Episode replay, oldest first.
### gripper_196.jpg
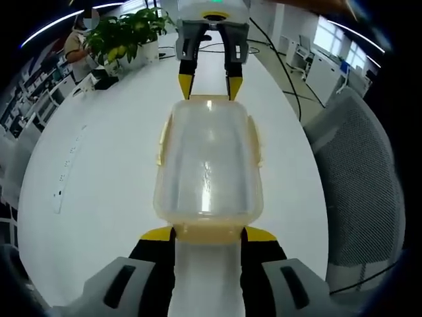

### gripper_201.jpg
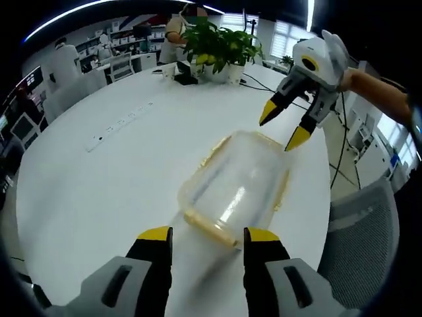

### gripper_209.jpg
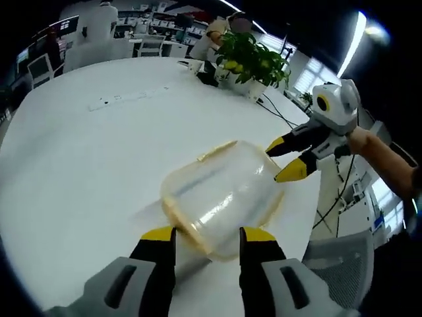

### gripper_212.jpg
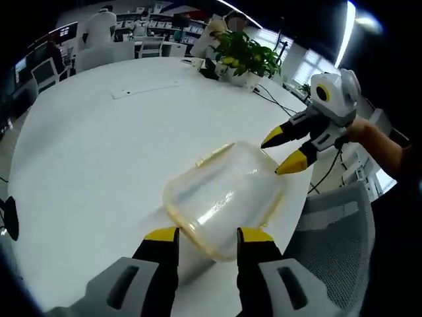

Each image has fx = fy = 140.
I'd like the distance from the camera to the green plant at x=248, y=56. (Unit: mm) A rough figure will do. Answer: Close to 522 millimetres.
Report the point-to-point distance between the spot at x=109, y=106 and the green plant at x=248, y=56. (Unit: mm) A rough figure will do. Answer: My estimate is 642 millimetres.
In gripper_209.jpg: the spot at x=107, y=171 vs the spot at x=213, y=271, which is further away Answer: That's the spot at x=107, y=171.
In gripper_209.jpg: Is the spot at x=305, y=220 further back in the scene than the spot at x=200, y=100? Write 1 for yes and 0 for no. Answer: 0
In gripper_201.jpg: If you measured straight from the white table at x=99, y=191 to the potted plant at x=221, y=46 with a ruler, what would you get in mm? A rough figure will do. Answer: Close to 646 millimetres.
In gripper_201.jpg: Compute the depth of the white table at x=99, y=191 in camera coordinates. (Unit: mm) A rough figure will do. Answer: Roughly 205 millimetres from the viewpoint.
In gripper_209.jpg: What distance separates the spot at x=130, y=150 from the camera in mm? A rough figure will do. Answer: About 217 millimetres.
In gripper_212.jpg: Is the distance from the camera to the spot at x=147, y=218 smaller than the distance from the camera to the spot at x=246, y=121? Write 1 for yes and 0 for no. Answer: 1
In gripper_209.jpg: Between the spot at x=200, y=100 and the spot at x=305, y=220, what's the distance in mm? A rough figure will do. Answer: Just about 464 millimetres.
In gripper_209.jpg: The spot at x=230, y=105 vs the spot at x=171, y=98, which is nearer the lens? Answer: I'd say the spot at x=171, y=98.
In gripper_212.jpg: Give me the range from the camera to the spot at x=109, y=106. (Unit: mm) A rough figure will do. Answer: Somewhere near 296 millimetres.
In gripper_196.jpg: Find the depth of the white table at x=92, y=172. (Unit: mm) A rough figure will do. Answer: Maybe 217 millimetres.
